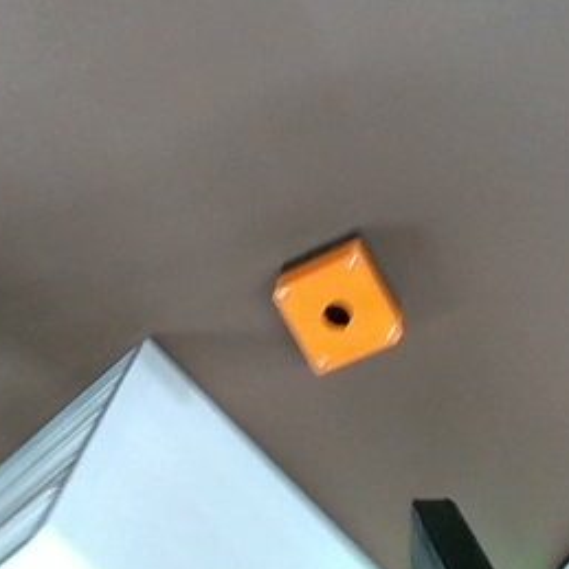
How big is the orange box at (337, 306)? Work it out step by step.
Physical size: about 8.6 cm
Edge pixels: (312, 256), (362, 357)
Apparent size = sqrt((362 - 312)^2 + (357 - 256)^2) = 113 px
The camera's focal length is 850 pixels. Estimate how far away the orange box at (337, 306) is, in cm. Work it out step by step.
Depth = focal length * physical size / apparent size = 850 * 8.6 / 113 = 64.7 cm
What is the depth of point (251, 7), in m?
0.657
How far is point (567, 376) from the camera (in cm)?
69.4
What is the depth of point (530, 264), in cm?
67.3
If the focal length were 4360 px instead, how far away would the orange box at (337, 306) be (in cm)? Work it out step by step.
Depth = focal length * physical size / apparent size = 4360 * 8.6 / 113 = 331.8 cm
